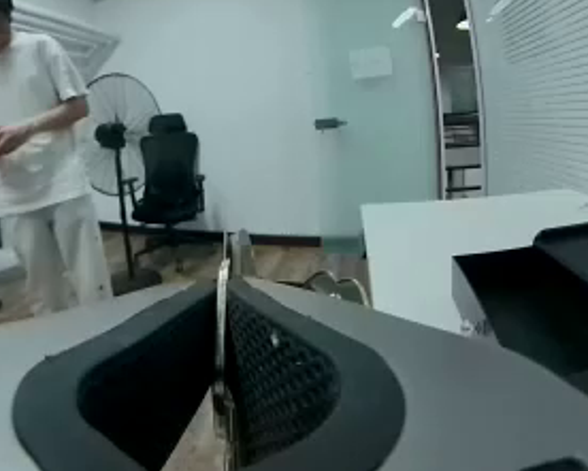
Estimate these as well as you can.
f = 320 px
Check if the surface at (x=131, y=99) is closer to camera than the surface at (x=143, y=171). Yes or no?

yes

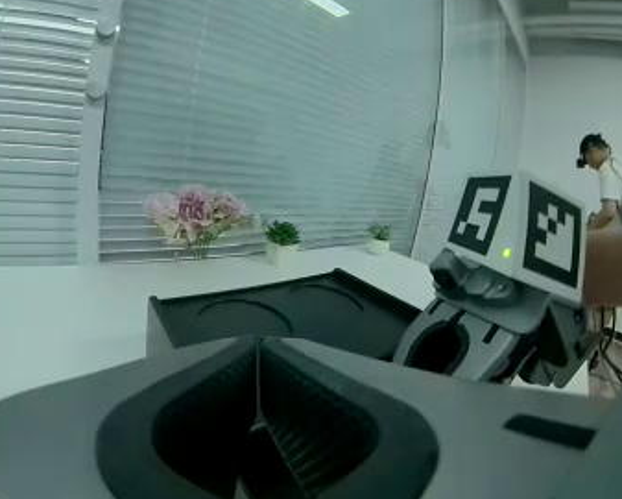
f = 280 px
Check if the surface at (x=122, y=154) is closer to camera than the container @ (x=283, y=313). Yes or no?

no

